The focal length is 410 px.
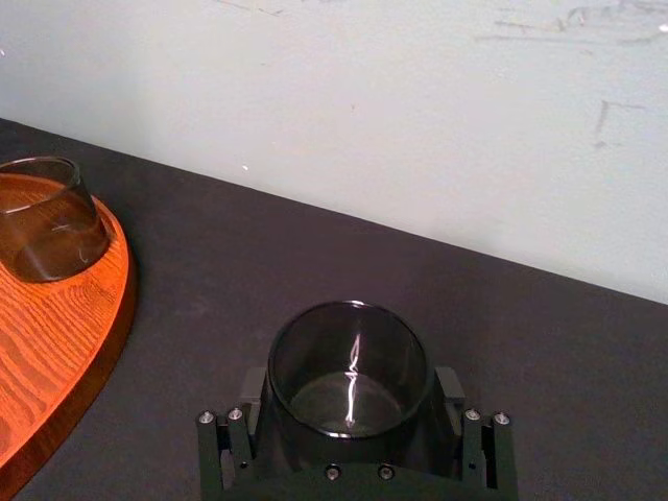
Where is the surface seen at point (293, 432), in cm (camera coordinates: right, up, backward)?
(-1.7, -6.9, -16.0)

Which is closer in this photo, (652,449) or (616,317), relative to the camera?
(652,449)

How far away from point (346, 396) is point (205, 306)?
0.12 metres

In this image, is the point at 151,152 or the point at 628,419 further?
the point at 151,152

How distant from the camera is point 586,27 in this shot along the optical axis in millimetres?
218

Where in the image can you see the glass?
(350, 389)

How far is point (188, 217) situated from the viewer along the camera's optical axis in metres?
0.35

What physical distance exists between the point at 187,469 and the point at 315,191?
0.773 feet

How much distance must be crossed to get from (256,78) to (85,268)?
0.624 feet

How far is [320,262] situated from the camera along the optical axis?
31.0 cm

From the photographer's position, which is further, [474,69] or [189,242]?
[189,242]

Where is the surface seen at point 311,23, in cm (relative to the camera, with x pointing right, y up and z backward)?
(-1.7, 15.9, -27.7)

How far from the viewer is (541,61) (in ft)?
0.77

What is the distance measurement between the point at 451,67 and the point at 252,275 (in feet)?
0.63

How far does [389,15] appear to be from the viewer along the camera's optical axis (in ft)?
0.83

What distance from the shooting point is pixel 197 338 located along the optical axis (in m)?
0.25

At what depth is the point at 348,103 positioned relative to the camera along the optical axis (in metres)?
0.30

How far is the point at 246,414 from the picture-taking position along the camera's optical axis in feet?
0.50
